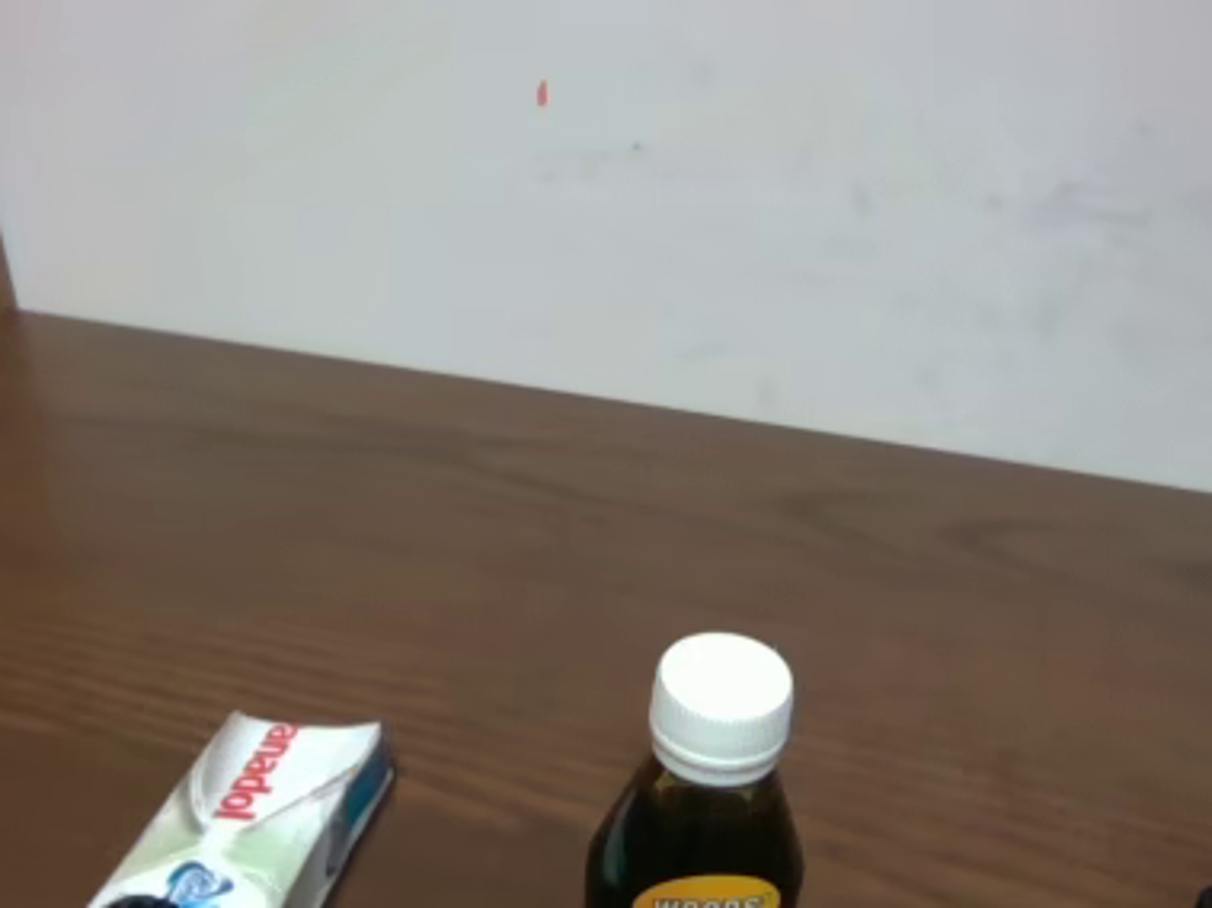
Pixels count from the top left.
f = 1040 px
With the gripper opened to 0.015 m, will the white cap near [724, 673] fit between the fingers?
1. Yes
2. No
2
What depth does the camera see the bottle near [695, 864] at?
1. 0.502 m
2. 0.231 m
2
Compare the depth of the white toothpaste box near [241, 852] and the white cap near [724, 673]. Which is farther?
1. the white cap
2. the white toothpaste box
2
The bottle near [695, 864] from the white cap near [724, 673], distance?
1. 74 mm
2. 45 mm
2
